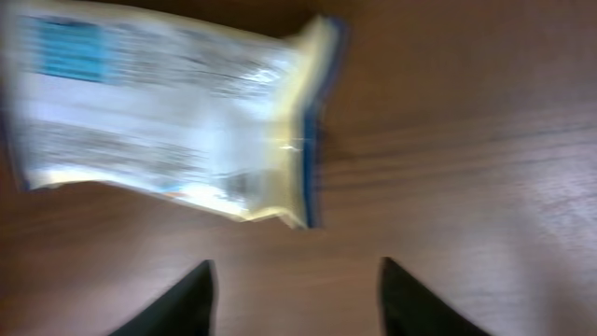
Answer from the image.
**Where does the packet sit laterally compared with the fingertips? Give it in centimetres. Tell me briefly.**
Just about 8.2 cm to the left.

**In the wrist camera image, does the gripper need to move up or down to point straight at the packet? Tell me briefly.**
I'd say up.

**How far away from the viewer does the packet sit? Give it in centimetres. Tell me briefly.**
18.5 cm, roughly.

